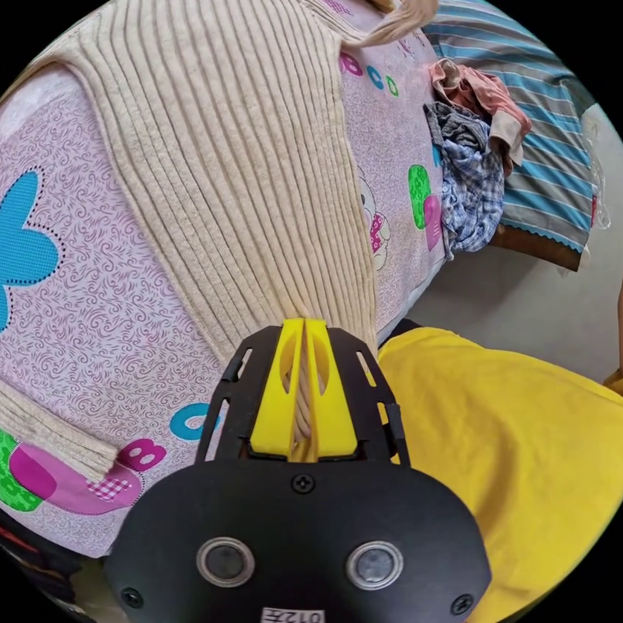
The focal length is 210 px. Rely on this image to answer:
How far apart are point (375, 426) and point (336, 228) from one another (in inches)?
7.10

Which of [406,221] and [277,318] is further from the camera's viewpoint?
[406,221]

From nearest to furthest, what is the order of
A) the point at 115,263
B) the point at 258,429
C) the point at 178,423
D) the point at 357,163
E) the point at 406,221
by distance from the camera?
the point at 258,429 < the point at 115,263 < the point at 178,423 < the point at 357,163 < the point at 406,221

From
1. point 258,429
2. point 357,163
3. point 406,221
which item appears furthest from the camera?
point 406,221

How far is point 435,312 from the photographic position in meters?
1.865

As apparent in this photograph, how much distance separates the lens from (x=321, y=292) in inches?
8.06

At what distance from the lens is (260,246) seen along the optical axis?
0.488ft

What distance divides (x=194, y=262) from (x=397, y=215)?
0.308 m

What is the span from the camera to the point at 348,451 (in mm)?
59

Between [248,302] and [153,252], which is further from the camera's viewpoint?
[248,302]

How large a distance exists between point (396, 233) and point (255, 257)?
10.12 inches

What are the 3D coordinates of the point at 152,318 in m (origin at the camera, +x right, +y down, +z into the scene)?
(-0.107, 0.003, 0.117)

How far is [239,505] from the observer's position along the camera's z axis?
0.037 metres

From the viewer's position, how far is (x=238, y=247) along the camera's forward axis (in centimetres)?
13.8

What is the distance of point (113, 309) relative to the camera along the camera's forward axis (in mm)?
97

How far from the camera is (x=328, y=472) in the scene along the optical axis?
0.155ft

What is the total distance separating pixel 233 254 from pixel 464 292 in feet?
6.669

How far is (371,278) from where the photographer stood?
0.256 meters

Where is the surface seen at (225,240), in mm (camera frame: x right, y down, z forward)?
(-58, -49, 131)

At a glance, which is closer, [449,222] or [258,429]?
[258,429]

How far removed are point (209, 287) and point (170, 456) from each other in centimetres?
16.7

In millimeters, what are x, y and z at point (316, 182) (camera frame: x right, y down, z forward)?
(6, -115, 169)

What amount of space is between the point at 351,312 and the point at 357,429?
18.7cm
